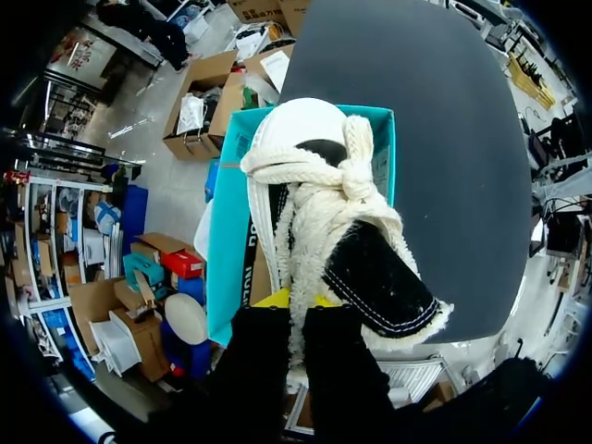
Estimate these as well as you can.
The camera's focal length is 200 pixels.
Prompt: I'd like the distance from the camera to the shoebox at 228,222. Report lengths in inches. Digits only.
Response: 10.6

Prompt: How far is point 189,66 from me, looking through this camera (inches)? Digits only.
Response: 60.3

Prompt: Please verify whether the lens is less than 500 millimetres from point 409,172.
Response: yes

